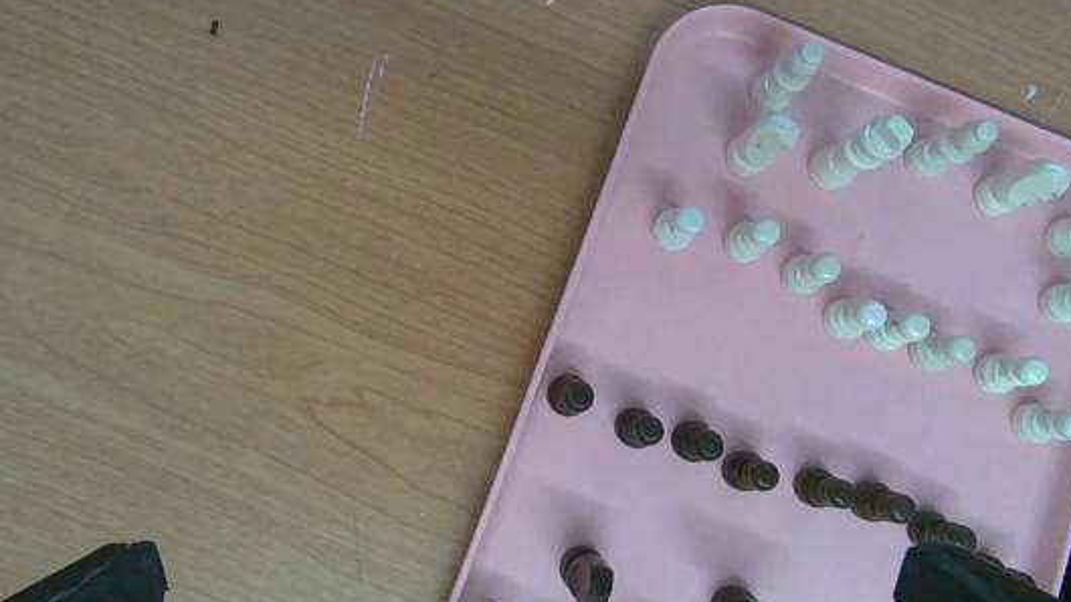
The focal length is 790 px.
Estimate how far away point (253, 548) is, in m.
0.289
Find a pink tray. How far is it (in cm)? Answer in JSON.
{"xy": [688, 334], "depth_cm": 31.2}
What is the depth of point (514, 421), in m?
0.303
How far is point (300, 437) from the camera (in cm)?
29.5
